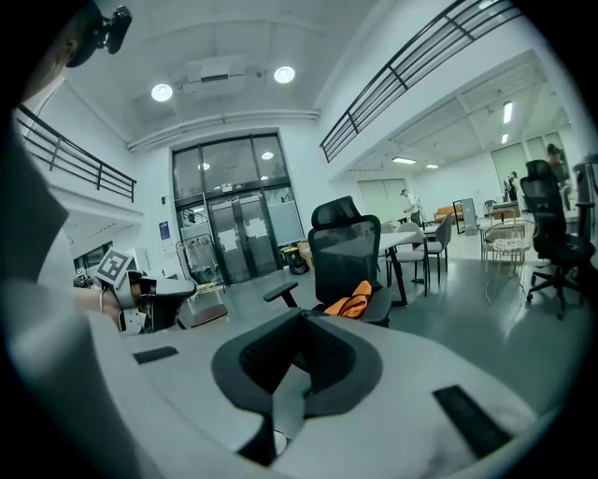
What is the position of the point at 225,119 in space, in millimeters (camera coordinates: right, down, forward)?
(-2168, -3448, 3145)

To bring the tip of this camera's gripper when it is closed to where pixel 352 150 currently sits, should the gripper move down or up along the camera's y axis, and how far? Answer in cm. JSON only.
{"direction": "up", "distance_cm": 216.7}

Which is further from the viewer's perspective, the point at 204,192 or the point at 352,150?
the point at 204,192

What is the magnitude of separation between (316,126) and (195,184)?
4477 millimetres

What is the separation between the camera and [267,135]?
4.162 meters

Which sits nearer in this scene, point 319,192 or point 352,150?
point 352,150

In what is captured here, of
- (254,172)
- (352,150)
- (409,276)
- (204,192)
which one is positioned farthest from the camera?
(254,172)

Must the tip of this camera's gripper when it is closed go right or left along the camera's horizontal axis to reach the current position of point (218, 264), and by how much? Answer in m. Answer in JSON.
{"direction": "left", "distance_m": 2.244}

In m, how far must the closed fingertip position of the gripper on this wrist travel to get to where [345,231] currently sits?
0.834

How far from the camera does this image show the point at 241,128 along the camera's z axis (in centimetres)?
353.4

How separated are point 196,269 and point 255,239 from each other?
1.867m

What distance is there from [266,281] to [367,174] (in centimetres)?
514.4

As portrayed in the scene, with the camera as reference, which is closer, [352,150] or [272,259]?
[352,150]

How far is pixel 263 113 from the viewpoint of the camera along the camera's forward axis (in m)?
3.406

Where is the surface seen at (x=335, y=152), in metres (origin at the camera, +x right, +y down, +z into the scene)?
(1.093, -2.505, 3.794)

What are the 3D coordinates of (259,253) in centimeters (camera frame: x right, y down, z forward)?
(-115.5, 47.6, 395.1)

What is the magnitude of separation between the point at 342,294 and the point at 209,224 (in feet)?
12.786

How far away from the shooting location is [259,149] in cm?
407.9

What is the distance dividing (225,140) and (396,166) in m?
6.176

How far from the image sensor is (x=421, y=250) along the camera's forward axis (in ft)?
4.484

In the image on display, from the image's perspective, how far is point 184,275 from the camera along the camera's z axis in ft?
9.901

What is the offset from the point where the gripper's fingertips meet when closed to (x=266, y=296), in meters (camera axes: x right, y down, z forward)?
(-0.178, 0.284, 0.644)

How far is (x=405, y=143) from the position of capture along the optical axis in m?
2.719

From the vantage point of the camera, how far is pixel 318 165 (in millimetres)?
4271

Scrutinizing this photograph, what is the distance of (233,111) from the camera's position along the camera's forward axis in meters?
3.132

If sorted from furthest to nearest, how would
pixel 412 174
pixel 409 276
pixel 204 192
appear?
pixel 412 174 → pixel 204 192 → pixel 409 276

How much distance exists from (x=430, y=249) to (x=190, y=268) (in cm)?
496.3
